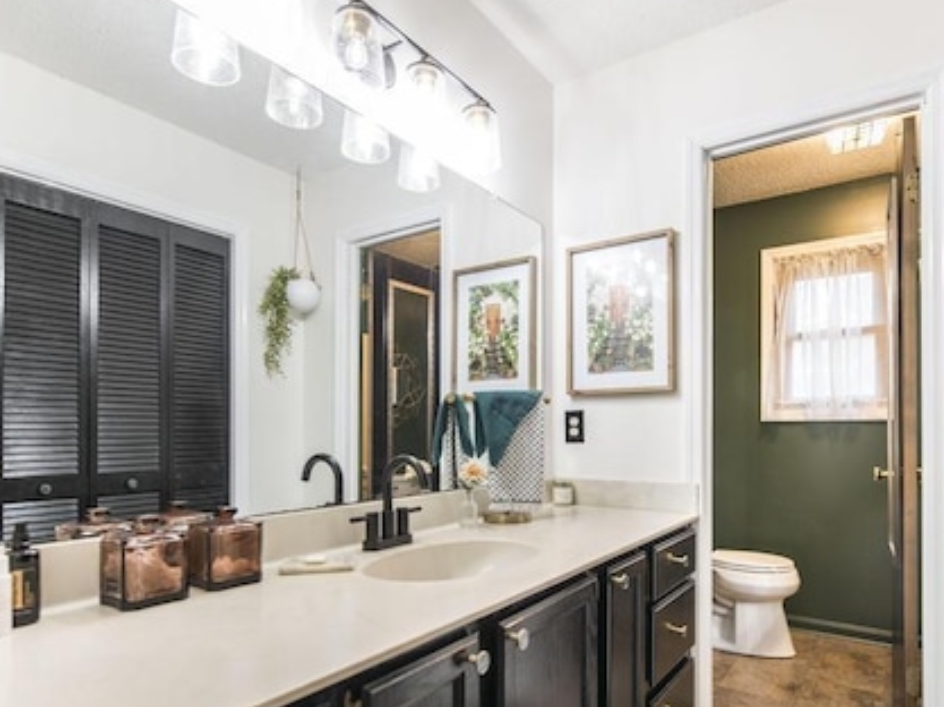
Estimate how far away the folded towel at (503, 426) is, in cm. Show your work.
Endpoints: (498, 390), (498, 465)
Real size ≈ 27.5 cm
Size in pixels = 465 - 390 = 75 px
Focal length ≈ 590 px
Depth = focal length * real size / size in pixels = 590 * 27.5 / 75 = 216.3 cm
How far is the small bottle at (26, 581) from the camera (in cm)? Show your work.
Endpoints: (22, 522), (28, 625)
Real size ≈ 16.8 cm
Size in pixels = sqrt((28 - 22)^2 + (625 - 522)^2) = 103 px
Depth = focal length * real size / size in pixels = 590 * 16.8 / 103 = 96.2 cm
